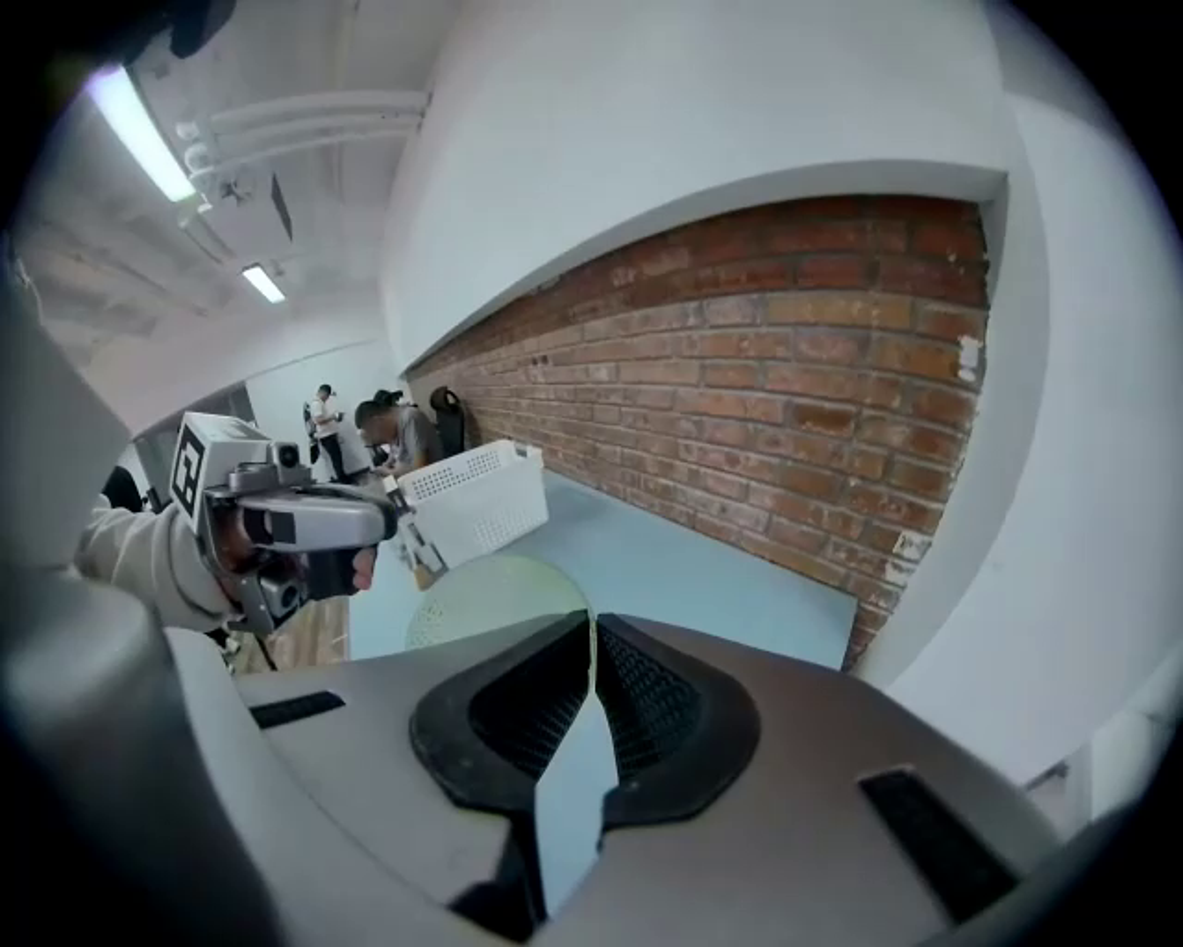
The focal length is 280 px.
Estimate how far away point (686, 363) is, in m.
0.550
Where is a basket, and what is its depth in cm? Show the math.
Position in the image: (483, 498)
Opposite edges: (418, 525), (540, 476)
Apparent size = √((540 − 418)² + (525 − 476)²) = 131 px
Actual size ≈ 32.2 cm
Depth = focal length × actual size ÷ apparent size = 280 × 32.2 ÷ 131 = 68.8 cm
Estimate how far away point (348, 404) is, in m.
3.479
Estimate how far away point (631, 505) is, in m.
0.841
